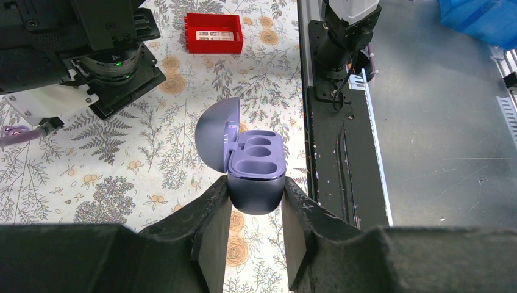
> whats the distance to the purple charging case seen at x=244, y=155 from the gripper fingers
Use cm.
about 2.8 centimetres
